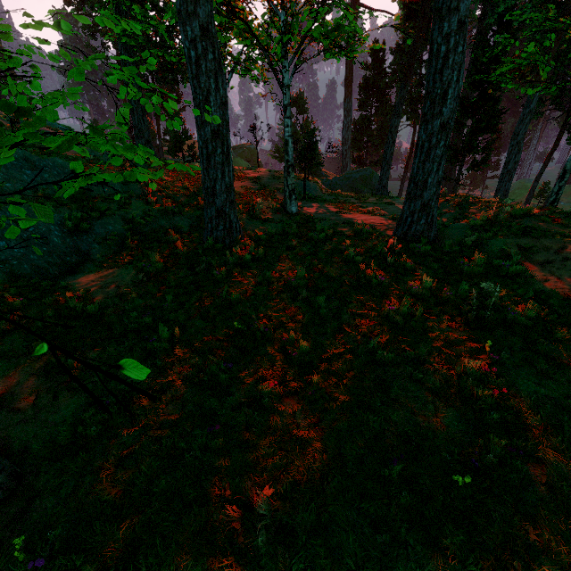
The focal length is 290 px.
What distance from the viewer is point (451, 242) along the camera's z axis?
30.1 ft

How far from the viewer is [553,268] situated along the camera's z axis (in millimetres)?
7160

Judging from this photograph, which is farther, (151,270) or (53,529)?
(151,270)

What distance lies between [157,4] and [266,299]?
40.4 m

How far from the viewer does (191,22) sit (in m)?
6.61

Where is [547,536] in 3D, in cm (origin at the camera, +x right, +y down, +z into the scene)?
(238, 228, 259)

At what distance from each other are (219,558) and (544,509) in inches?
124

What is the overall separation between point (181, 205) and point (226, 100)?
4918 millimetres

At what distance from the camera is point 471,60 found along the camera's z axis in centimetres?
3359

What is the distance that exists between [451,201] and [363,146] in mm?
39833

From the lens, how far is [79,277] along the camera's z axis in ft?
24.8

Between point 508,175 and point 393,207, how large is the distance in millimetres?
15174

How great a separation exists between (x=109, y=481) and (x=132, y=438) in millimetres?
515

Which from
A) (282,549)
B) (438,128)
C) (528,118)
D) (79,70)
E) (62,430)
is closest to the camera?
(79,70)

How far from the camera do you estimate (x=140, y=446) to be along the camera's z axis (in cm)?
336

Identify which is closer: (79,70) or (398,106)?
(79,70)

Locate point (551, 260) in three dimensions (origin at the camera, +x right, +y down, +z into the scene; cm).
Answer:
(692, -64, 741)

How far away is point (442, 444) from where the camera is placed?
3389mm

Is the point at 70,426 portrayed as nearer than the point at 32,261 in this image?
Yes

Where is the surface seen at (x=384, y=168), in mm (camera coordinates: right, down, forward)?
(7742, -9131, 22219)

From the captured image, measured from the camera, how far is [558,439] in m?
3.35

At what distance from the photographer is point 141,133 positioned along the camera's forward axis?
17766 mm

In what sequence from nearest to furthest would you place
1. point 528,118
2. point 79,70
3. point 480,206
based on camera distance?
point 79,70 < point 480,206 < point 528,118
